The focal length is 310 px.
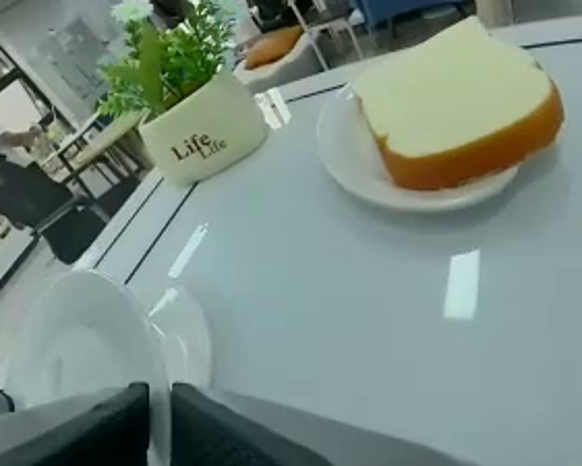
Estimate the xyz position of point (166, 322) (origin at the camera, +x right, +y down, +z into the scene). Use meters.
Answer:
(-0.072, 0.055, 0.174)

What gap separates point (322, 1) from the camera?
2365mm

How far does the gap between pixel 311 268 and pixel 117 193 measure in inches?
62.63

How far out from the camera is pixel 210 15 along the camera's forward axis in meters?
0.213

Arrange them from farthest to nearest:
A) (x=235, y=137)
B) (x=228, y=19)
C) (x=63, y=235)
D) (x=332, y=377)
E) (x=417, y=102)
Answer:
(x=63, y=235), (x=235, y=137), (x=228, y=19), (x=417, y=102), (x=332, y=377)

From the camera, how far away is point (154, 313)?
184 millimetres

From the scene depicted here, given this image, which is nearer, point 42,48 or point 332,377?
point 332,377

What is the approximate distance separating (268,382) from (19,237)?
412.9cm

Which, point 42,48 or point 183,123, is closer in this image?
point 183,123

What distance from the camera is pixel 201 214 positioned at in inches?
10.26

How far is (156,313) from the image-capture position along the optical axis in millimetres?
183

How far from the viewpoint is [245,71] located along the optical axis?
259.2cm

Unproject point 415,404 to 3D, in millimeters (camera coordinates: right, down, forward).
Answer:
(50, 62, 116)

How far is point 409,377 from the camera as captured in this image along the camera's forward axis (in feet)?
0.405

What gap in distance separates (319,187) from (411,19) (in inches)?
114.14

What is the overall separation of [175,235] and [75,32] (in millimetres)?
4474

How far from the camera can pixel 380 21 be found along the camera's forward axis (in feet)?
5.794

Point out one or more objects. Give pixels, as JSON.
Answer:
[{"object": "held plate", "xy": [79, 346]}]
